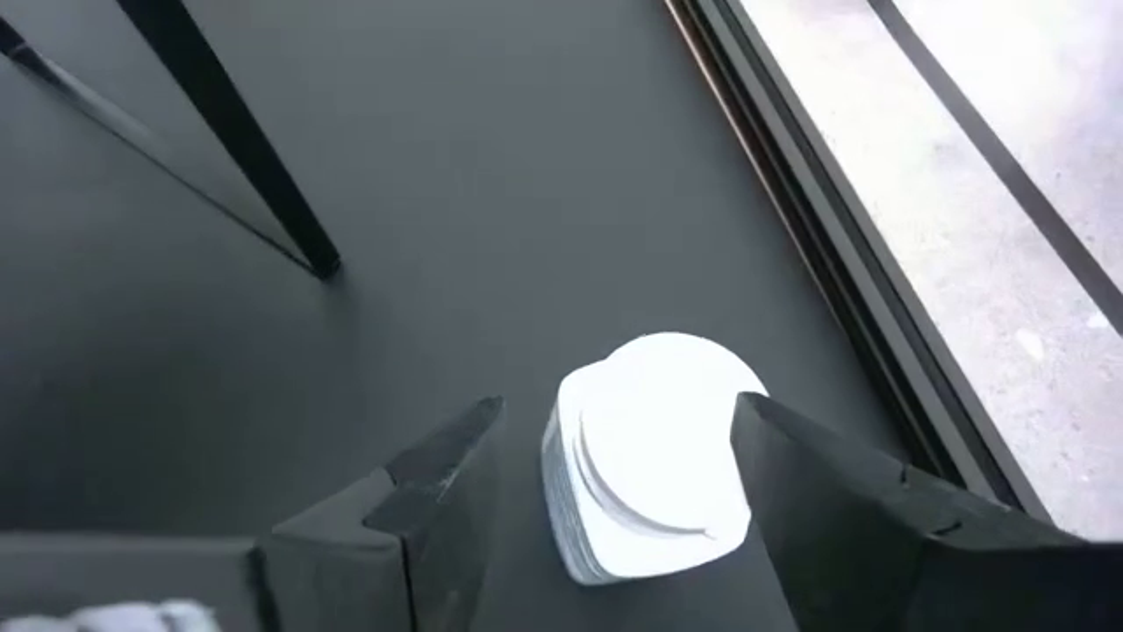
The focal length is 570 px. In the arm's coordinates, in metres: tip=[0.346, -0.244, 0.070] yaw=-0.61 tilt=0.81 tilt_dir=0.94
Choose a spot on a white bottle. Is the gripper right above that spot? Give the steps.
White bottle: at (658, 460)
Going straight down, the gripper lands at: (618, 413)
Gap right in the picture ≈ 0.007 m
Gap up in the picture ≈ -0.008 m
Picture right, in the arm's axes = (cos(yaw), sin(yaw)) = (cos(-0.61), sin(-0.61)) = (0.820, -0.573)
Picture up, in the arm's axes = (-sin(yaw), cos(yaw)) = (0.573, 0.820)
Move = gap right * picture right + gap up * picture up = 0.007 * (0.820, -0.573) + (-0.008) * (0.573, 0.820) = (0.001, -0.011) m
Target = tip + move = (0.346, -0.244) + (0.001, -0.011) = (0.347, -0.255) m
Length of the move = sqrt(0.001^2 + (-0.011)^2) = 0.011 m
Lined up (within 0.02 m)? 0.011 < 0.02, so yes
